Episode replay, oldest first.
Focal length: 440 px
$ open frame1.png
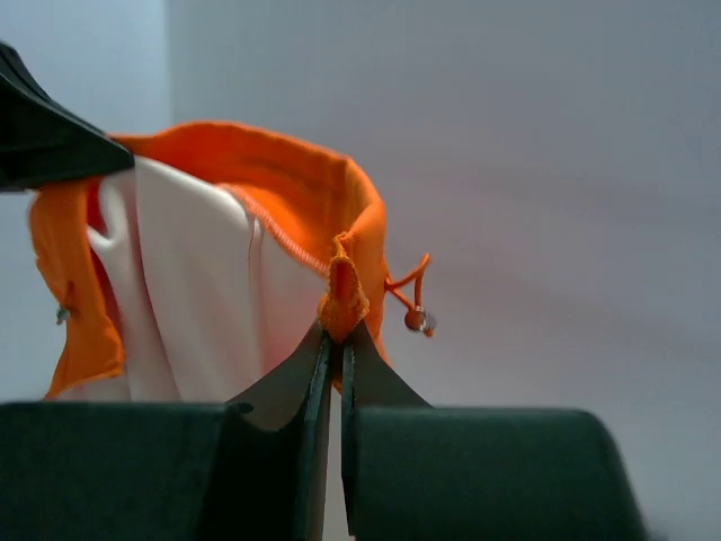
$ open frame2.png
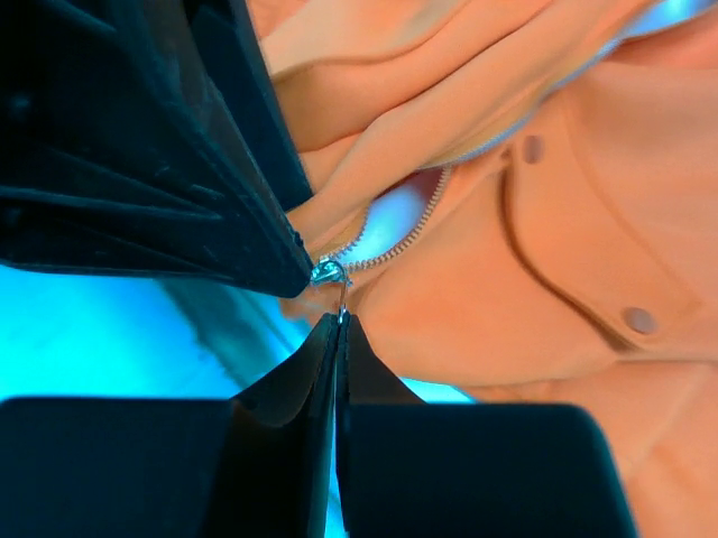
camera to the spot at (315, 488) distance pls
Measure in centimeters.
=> 6.5 centimetres
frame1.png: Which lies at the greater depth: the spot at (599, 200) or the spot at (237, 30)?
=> the spot at (237, 30)
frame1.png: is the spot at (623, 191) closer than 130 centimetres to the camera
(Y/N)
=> Y
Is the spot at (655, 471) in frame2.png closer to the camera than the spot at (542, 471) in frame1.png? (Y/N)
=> N
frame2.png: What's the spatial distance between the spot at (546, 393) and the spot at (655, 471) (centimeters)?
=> 9.0 centimetres
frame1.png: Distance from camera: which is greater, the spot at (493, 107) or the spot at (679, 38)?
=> the spot at (493, 107)
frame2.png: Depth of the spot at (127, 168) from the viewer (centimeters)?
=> 9.9 centimetres
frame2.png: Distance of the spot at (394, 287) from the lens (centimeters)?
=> 25.4 centimetres
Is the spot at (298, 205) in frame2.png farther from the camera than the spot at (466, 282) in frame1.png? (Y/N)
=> N
